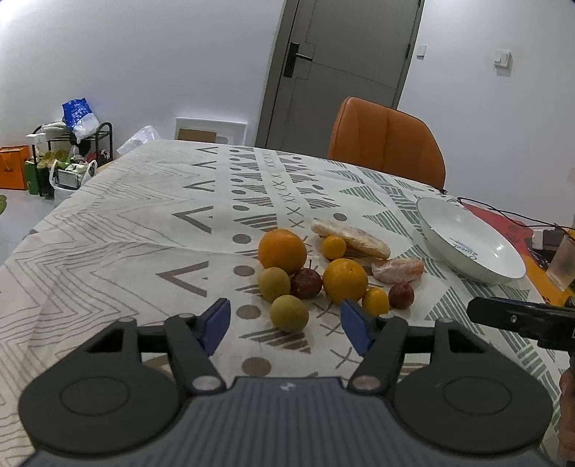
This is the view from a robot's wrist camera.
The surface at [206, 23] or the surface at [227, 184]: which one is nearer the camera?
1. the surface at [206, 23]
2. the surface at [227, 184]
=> 2
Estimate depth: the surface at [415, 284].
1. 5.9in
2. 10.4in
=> 2
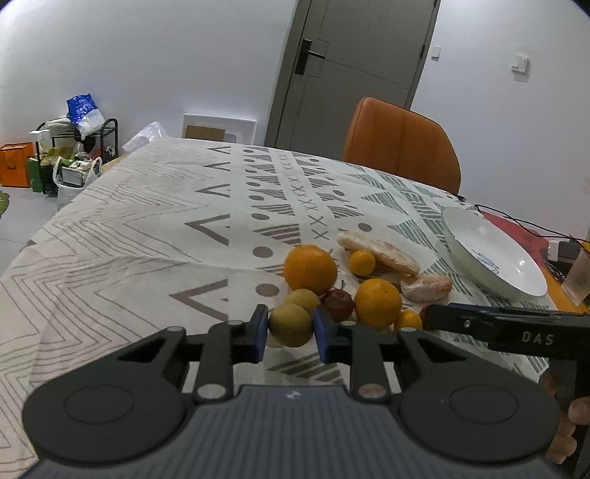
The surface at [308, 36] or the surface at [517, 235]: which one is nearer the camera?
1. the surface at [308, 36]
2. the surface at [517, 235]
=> 2
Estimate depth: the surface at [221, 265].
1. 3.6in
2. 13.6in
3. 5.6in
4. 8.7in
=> 4
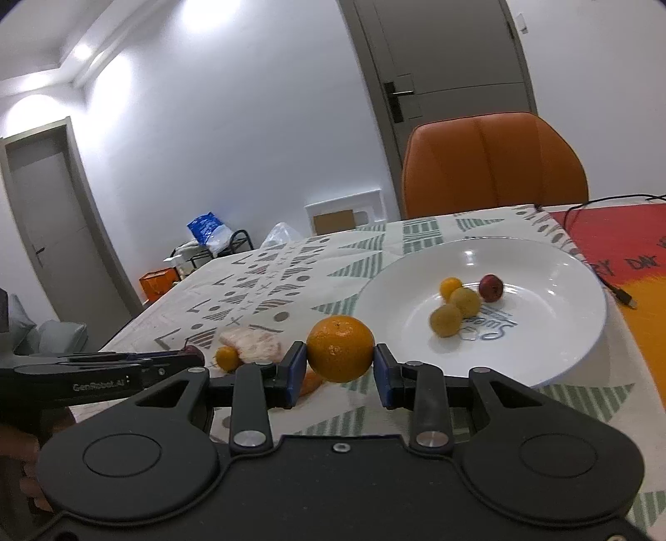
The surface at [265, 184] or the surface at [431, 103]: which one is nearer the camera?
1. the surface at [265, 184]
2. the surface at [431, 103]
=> 2
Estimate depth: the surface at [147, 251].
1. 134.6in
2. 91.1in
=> 2
